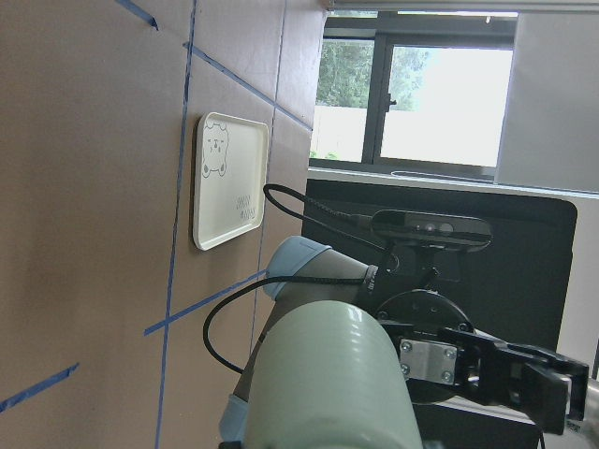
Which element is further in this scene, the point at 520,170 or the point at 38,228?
the point at 520,170

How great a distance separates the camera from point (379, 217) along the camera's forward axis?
32.6 cm

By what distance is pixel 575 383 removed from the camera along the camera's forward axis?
0.218m

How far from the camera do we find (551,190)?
216.8 centimetres

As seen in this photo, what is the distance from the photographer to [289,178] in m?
1.183

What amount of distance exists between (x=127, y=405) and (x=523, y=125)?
2257mm

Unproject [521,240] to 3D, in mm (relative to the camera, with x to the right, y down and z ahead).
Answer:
(998, 62, 1959)

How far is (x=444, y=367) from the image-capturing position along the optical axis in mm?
245

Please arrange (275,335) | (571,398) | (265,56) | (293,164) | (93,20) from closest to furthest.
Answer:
(275,335) → (571,398) → (93,20) → (265,56) → (293,164)

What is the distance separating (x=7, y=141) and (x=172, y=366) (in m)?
0.430

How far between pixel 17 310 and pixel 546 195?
2.123m

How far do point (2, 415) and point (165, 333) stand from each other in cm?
26.7

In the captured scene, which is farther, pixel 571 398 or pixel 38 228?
pixel 38 228

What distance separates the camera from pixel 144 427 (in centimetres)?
61.5

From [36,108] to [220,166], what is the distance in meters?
0.381

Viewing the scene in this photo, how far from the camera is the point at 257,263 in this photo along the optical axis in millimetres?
1009

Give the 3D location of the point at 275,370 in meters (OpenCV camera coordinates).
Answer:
(-0.009, 0.053, 0.159)

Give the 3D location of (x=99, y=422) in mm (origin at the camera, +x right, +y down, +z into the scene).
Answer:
(-236, 231, 512)

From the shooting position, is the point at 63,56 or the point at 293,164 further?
the point at 293,164

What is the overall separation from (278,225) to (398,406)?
3.273ft

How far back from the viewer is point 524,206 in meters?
1.961

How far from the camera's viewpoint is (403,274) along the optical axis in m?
0.343

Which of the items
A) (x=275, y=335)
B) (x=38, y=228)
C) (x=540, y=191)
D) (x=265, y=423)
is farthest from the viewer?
(x=540, y=191)
